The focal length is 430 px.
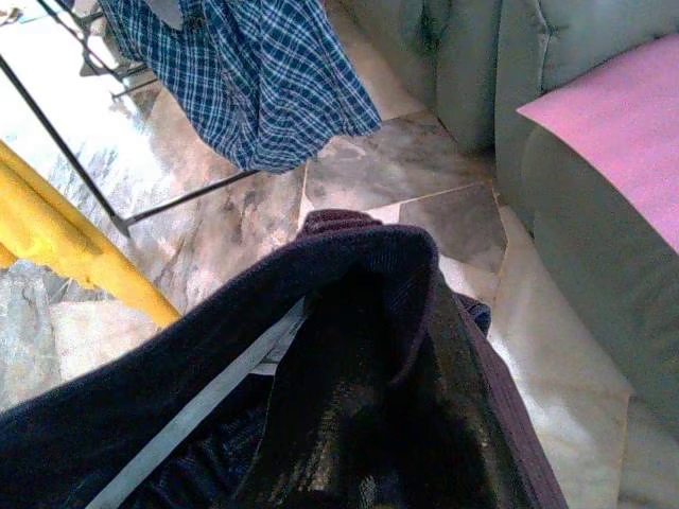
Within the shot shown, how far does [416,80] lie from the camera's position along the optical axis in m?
1.05

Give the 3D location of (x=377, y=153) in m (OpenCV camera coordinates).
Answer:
(0.095, -0.254, 1.125)

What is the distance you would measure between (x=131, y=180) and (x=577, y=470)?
1298 millimetres

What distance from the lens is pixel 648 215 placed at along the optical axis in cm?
40.6

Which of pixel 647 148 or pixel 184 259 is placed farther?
pixel 184 259

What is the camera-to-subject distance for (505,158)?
0.83 m

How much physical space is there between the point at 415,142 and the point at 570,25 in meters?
0.63

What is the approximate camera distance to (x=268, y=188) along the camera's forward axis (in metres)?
1.14

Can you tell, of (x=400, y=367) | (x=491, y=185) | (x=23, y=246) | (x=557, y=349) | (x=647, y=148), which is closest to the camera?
(x=400, y=367)

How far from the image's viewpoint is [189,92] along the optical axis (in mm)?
590

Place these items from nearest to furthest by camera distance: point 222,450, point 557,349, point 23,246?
point 222,450
point 23,246
point 557,349

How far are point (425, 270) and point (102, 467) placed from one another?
0.232 feet

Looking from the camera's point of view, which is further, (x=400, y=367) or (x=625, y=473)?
(x=625, y=473)

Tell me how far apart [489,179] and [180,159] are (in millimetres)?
880

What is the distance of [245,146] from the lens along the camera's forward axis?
0.60 m

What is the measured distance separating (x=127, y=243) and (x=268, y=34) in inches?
34.54

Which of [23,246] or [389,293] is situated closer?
[389,293]

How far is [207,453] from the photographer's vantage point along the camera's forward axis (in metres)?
0.10

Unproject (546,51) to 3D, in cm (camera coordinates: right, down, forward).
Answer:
(26.0, -25.1, 54.0)

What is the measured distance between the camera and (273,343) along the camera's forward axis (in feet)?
0.25

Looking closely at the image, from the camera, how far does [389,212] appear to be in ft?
3.33

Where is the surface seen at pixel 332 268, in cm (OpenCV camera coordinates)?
(-0.1, 0.3, 6.9)

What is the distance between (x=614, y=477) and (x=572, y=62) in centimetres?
62.6
